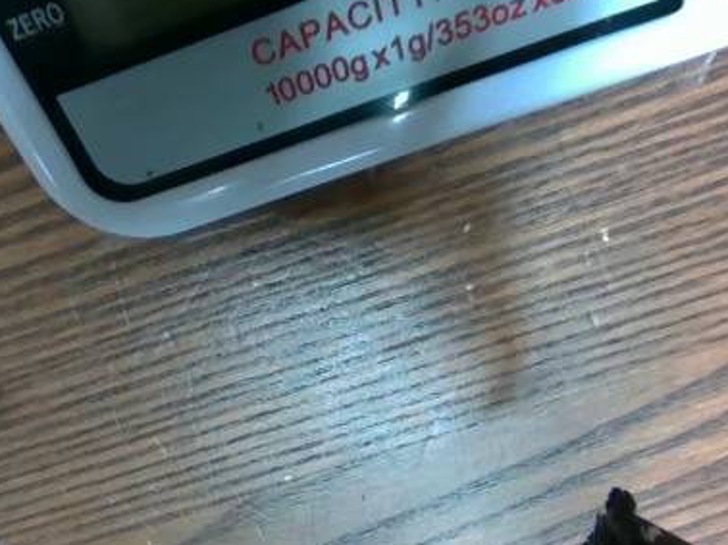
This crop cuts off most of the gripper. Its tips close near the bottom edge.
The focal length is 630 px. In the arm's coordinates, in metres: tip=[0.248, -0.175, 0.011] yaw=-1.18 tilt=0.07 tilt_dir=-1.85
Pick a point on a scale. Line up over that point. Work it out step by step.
Scale: at (195, 89)
Where the gripper would land: (291, 447)
Offset right in the picture ≈ -0.010 m
Offset up in the picture ≈ 0.064 m
Picture right, in the arm's axes = (cos(yaw), sin(yaw)) = (cos(-1.18), sin(-1.18)) = (0.381, -0.925)
Picture up, in the arm's axes = (-sin(yaw), cos(yaw)) = (0.925, 0.381)
Move = offset right * picture right + offset up * picture up = -0.010 * (0.381, -0.925) + 0.064 * (0.925, 0.381) = (0.055, 0.034) m
New position = tip + move = (0.248, -0.175) + (0.055, 0.034) = (0.303, -0.141) m
Distance to move = sqrt(0.055^2 + 0.034^2) = 0.065 m
Already lined up (within 0.02 m)? 0.065 >= 0.02, so no
